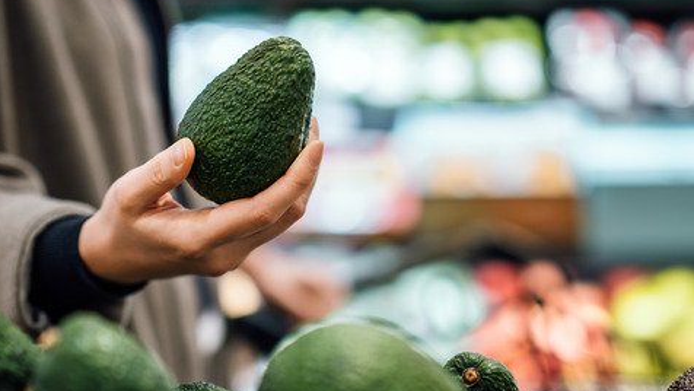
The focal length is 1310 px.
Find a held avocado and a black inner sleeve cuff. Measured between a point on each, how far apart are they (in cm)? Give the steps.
Held avocado: pixel (251, 121), depth ≈ 76.1 cm
Black inner sleeve cuff: pixel (67, 273), depth ≈ 86.4 cm
Difference in the image plane ≈ 15.4 cm
Depth difference = 86.4 − 76.1 = 10.3 cm
Straight-line distance = √(difference in the image plane² + depth difference²) = √(15.4² + 10.3²) = 18.5 cm
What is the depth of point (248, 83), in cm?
76.1
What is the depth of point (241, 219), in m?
0.79
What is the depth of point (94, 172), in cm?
113.1
